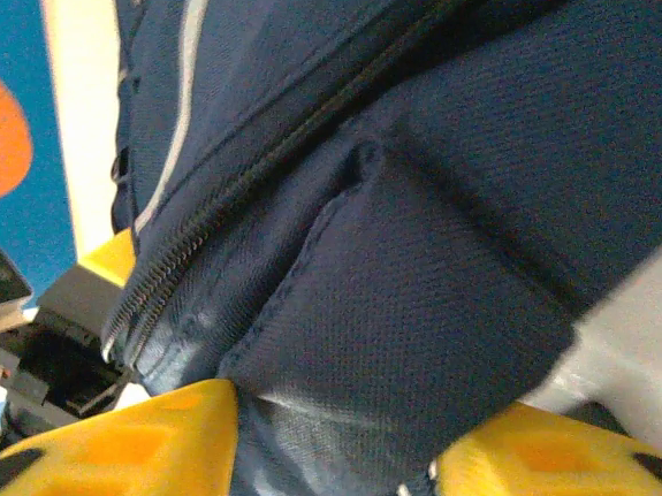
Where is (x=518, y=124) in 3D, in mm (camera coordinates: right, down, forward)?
(28, -19, 68)

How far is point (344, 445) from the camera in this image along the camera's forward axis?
0.266ft

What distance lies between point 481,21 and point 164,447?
82 millimetres

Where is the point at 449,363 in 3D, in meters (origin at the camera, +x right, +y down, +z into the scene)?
(0.018, 0.018, 0.070)

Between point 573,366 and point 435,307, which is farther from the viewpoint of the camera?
point 573,366

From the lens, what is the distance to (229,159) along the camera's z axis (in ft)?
0.289

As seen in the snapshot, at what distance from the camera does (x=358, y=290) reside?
75mm

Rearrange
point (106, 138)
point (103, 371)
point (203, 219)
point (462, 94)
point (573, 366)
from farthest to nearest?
1. point (106, 138)
2. point (103, 371)
3. point (573, 366)
4. point (203, 219)
5. point (462, 94)

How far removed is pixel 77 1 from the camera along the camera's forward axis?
472mm

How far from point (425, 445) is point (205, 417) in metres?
0.037

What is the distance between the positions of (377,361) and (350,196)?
0.028m

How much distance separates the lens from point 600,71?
0.214 ft

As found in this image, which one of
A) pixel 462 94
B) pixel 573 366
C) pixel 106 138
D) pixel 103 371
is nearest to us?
pixel 462 94

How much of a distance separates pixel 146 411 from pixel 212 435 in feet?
0.039

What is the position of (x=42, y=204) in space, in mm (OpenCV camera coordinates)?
(-342, -52, 528)

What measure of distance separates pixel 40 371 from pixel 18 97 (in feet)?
1.260

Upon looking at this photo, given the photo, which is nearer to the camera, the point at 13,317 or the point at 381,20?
the point at 381,20

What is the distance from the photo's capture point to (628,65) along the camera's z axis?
65 millimetres

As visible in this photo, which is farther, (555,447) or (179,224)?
(179,224)

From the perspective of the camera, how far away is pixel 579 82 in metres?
0.066

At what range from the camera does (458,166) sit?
72mm

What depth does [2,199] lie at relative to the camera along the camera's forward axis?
0.506m
